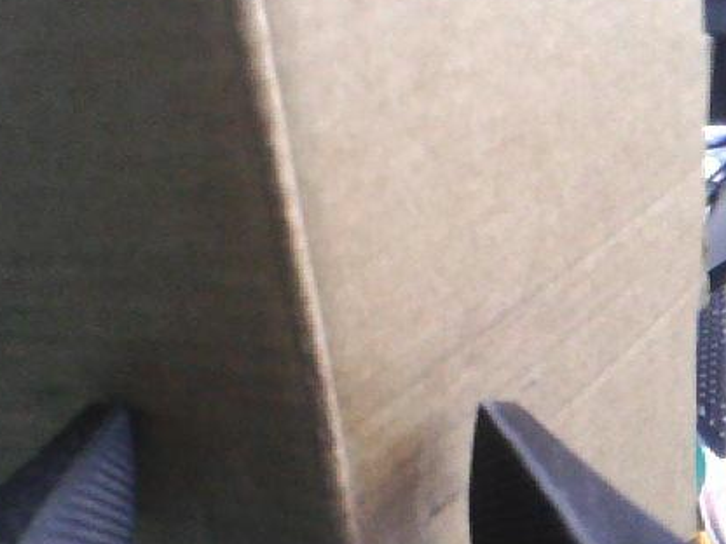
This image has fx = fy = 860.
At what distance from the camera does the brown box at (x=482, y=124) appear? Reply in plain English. From the lens, the brown box at (x=482, y=124) is about 12.8 cm away.
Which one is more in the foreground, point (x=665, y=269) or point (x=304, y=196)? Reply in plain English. Point (x=665, y=269) and point (x=304, y=196) differ in depth, and the closer of them is point (x=304, y=196).
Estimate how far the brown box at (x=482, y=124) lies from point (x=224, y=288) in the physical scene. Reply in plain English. The brown box at (x=482, y=124) lies at a distance from point (x=224, y=288) of about 5.0 cm.
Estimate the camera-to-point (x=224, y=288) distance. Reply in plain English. Looking through the camera, point (x=224, y=288) is about 10.0 cm away.
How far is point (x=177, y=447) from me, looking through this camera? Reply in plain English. The estimated depth of point (x=177, y=447) from the camera is 11.6 cm.
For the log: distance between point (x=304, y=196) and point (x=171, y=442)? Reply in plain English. The segment joining point (x=304, y=196) and point (x=171, y=442) has a length of 4.2 cm.
